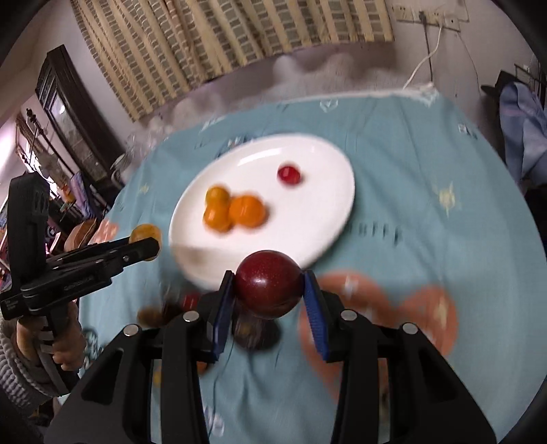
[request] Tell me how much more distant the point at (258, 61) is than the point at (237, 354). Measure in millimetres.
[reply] approx. 569 mm
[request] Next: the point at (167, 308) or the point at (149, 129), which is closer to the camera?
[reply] the point at (167, 308)
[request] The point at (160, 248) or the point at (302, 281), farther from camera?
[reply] the point at (160, 248)
